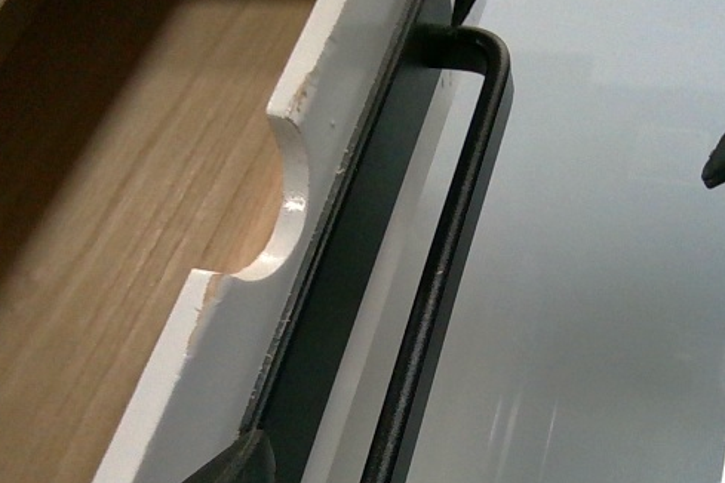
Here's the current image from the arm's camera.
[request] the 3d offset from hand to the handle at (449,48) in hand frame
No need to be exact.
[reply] Left 1 cm; up 5 cm; forward 12 cm.
